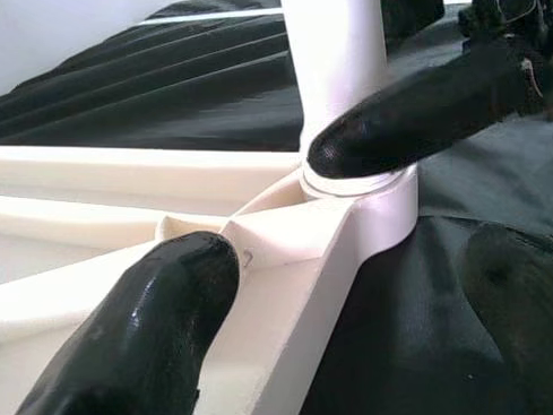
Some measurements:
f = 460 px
the surface at x=290, y=169 camera distance (mm): 247
Euclidean the surface at x=455, y=105–the surface at x=102, y=331 (mm): 123
the surface at x=338, y=160 to the surface at x=402, y=102 straight line (mm): 33
camera depth of the surface at x=402, y=102 (mm): 148
camera proximity the surface at x=541, y=69 vs the surface at x=102, y=331: surface at x=102, y=331
estimated depth of the surface at x=455, y=105 (mm): 143
Euclidean the surface at x=329, y=208–the surface at x=290, y=169 (mm): 56
